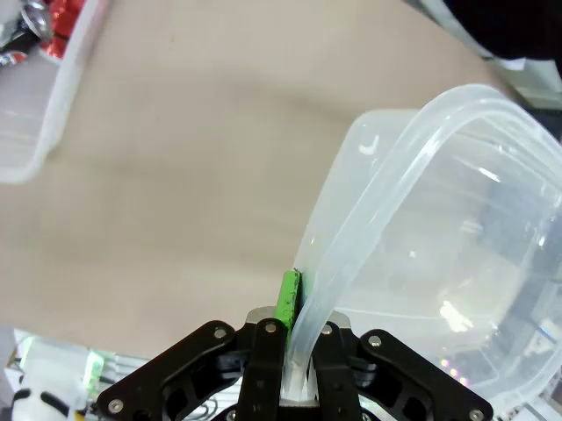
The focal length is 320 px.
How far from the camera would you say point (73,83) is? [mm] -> 283 millimeters.
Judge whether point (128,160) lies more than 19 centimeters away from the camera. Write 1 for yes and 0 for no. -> 1
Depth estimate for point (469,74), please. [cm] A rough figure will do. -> 42 centimeters.
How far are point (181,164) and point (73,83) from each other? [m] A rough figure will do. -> 0.16 meters.
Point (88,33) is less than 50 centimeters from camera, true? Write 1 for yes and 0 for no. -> 1
